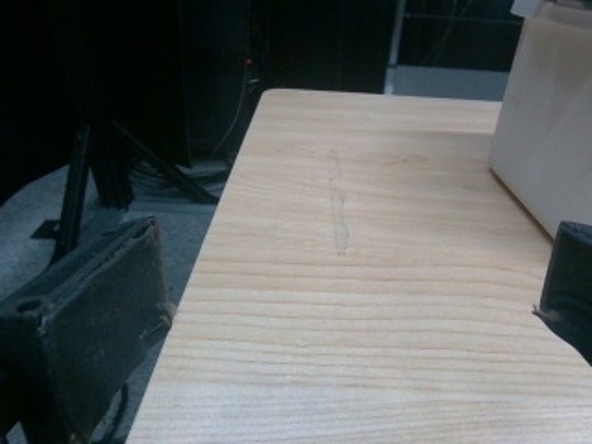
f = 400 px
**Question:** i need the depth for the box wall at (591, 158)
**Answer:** 20.6cm.

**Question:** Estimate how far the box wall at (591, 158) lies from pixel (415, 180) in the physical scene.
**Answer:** 12.4cm.

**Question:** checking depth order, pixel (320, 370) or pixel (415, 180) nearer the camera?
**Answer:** Pixel (320, 370).

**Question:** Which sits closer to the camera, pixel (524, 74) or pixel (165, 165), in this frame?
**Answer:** Pixel (524, 74).

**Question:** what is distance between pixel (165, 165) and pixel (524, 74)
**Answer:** 129.3cm.

